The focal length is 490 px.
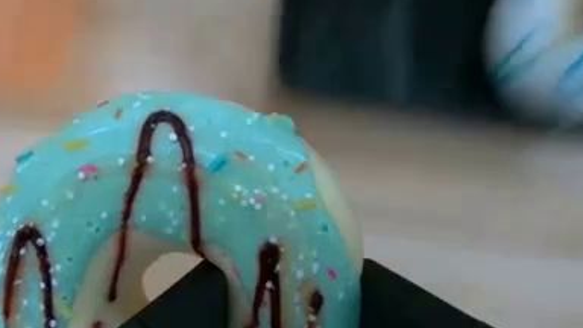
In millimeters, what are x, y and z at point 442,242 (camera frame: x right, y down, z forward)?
(69, 37, 236)

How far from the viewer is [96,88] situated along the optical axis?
0.21 meters

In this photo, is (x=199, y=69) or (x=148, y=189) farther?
(x=199, y=69)

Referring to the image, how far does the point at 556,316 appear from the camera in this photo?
24.3 centimetres

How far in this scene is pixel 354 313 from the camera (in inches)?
3.77

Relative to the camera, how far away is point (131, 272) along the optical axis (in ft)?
0.31

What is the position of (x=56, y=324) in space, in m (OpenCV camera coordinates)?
(-0.046, 0.032, 0.092)

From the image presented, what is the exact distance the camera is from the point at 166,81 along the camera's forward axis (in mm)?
217

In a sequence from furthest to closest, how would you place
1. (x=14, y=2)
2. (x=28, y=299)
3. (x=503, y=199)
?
(x=503, y=199)
(x=14, y=2)
(x=28, y=299)

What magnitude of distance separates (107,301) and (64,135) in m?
0.03

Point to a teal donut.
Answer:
(167, 260)

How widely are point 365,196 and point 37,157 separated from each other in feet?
0.53

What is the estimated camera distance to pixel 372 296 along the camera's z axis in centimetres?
9.0

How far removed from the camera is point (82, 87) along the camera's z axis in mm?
208

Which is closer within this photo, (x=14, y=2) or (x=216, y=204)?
(x=216, y=204)

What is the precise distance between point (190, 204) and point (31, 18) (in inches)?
6.40

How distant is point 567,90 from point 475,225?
0.252 feet

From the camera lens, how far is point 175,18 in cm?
22.1
